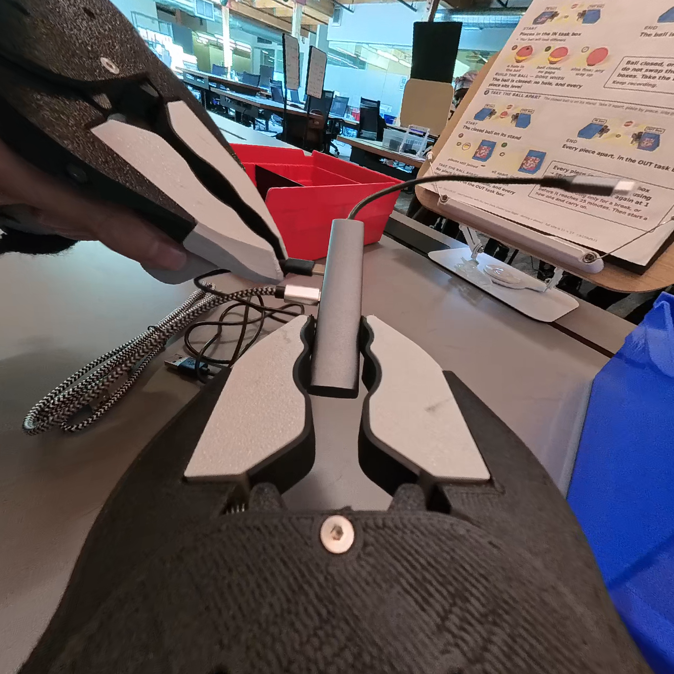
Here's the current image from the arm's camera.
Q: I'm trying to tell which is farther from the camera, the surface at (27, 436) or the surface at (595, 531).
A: It would be the surface at (27, 436).
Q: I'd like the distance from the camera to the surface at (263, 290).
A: The surface at (263, 290) sits about 0.175 metres away.
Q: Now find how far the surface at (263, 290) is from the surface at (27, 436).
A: My estimate is 0.155 metres.
